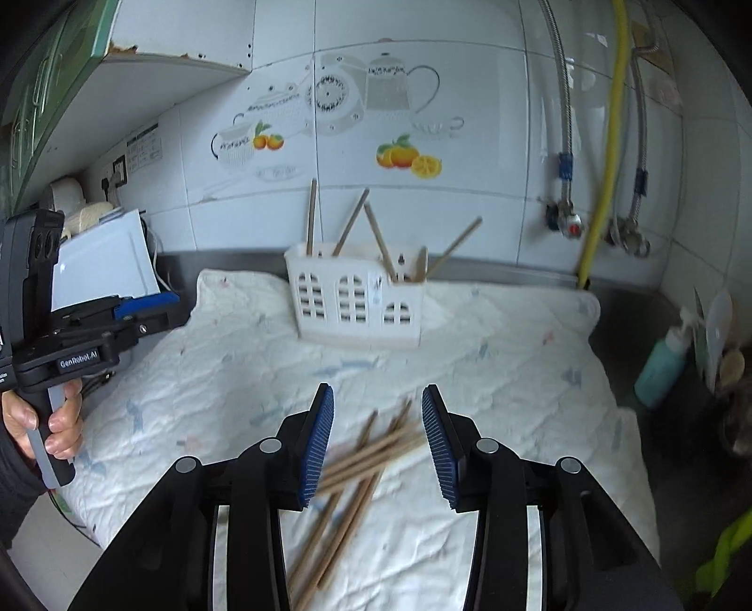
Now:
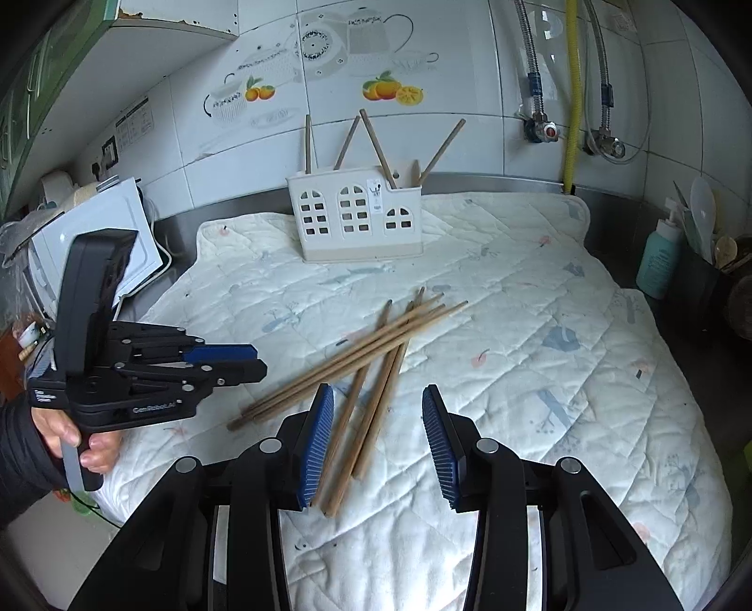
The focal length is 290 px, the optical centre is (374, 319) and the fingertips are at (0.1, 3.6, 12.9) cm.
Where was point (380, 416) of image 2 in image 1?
[348, 540]
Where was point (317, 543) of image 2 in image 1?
out of view
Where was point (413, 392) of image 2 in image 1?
[379, 520]
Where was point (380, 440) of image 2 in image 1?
[344, 561]
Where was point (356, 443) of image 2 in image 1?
[325, 559]
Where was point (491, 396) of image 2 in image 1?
[451, 534]
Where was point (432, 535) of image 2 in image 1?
out of view
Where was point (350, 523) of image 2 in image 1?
out of view
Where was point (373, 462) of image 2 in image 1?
[336, 578]
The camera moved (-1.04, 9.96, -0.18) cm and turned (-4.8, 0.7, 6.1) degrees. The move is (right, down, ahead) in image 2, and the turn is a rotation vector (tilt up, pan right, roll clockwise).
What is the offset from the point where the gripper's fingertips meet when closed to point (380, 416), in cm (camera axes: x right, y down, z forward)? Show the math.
Match in image 1: (348, 540)
Lens distortion: too large to triangulate
Depth ≈ 20.7 cm
Right of the camera ≈ 0.4 cm
Down from the camera ≈ 7.1 cm
Offset = (right, down, depth) − fingertips = (0.4, 7.1, 20.7) − (0.1, 3.6, 12.9) = (0.3, 3.5, 7.8) cm
Between the fingers? no
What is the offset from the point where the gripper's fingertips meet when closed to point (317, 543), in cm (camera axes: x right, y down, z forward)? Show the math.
Match in image 1: out of view, so can't triangulate
Depth ≈ 13.6 cm
Right of the camera ≈ -3.5 cm
Down from the camera ≈ 13.7 cm
Offset = (right, down, depth) − fingertips = (-3.5, 13.7, 13.6) − (0.1, 3.6, 12.9) = (-3.6, 10.1, 0.7) cm
Between the fingers? no
